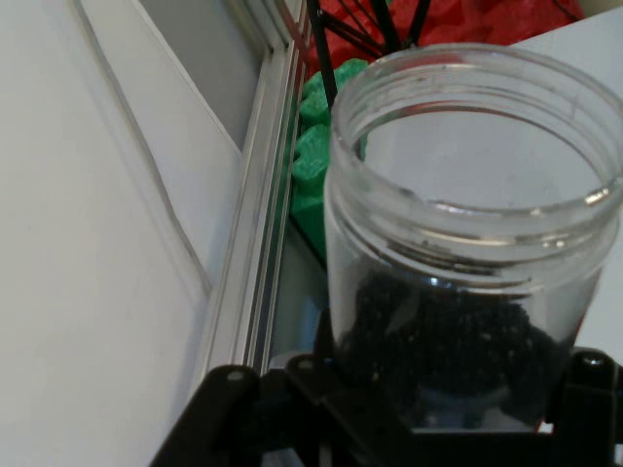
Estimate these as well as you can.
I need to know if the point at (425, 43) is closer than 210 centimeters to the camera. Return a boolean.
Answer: True
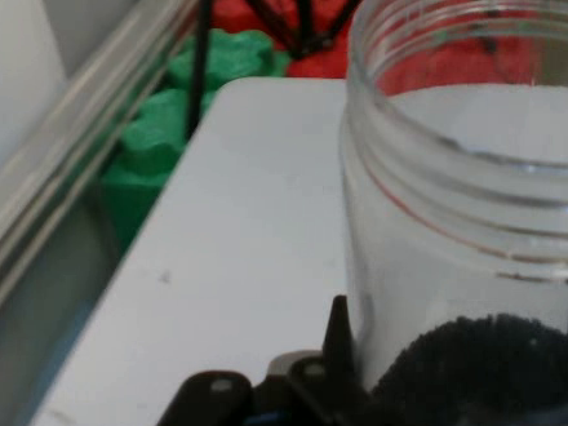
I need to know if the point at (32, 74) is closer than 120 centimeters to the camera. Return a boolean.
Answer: True
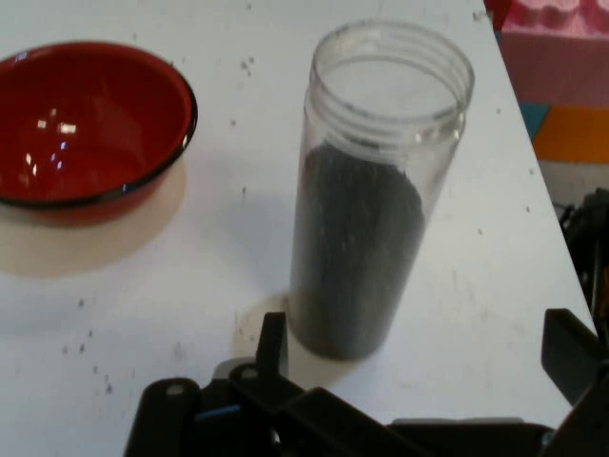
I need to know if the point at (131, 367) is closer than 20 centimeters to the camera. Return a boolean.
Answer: False
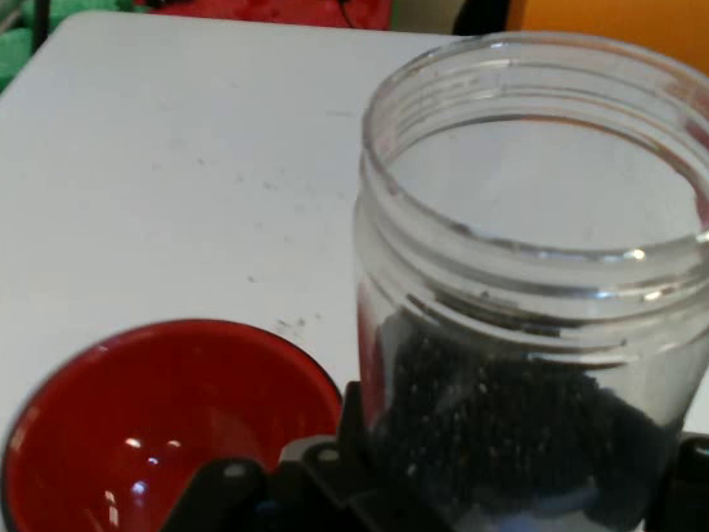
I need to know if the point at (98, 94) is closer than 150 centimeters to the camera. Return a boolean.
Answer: True
